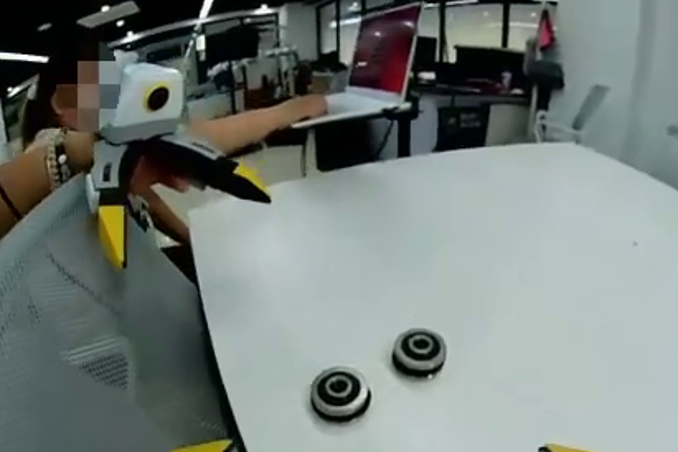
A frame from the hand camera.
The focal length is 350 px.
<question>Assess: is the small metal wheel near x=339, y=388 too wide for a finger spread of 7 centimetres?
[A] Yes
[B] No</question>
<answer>B</answer>
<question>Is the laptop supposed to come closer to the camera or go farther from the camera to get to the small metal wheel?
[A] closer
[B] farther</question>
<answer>A</answer>
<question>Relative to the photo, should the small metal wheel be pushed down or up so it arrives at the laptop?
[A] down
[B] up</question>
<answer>B</answer>
